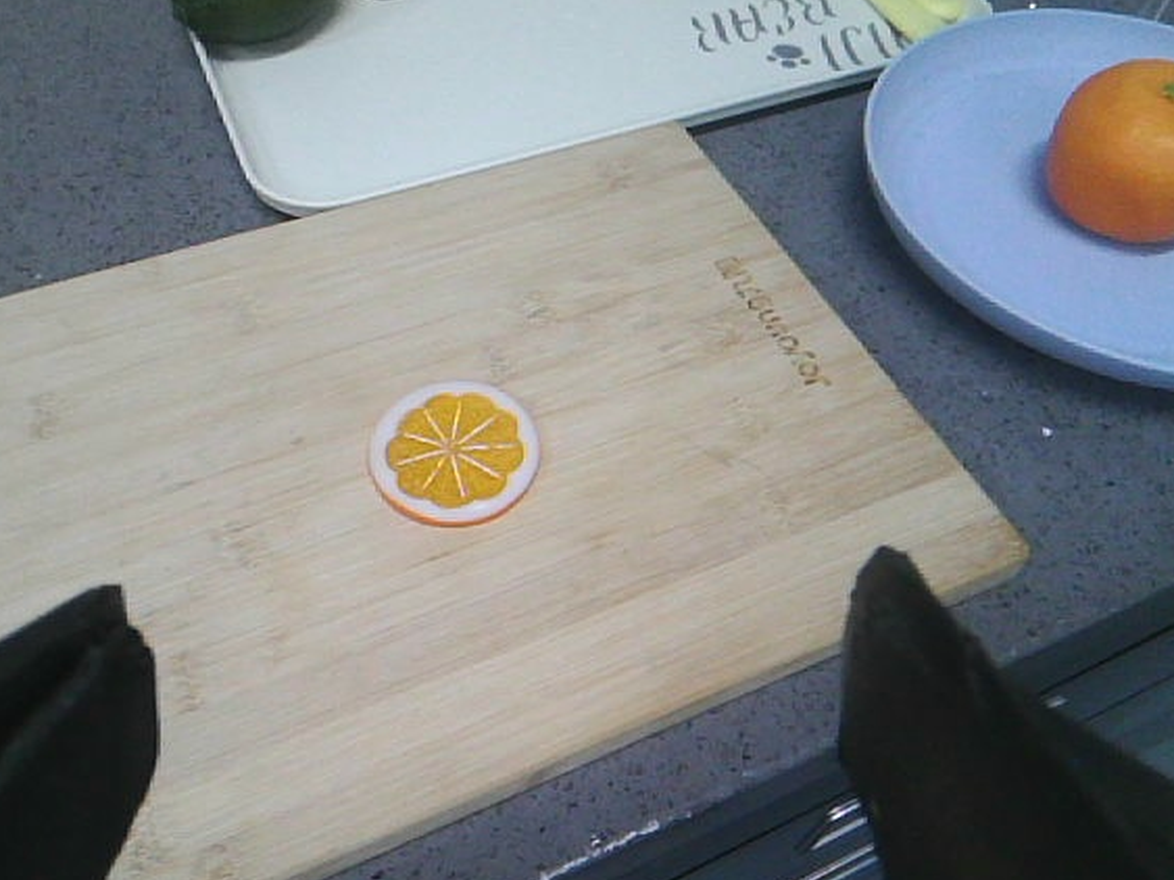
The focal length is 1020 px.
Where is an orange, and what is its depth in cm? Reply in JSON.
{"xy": [1118, 149], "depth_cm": 39.7}
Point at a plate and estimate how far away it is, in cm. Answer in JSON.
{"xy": [962, 111], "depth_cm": 47.5}
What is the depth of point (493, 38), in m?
0.506
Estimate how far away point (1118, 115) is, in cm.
39.8
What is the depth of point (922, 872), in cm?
8.9
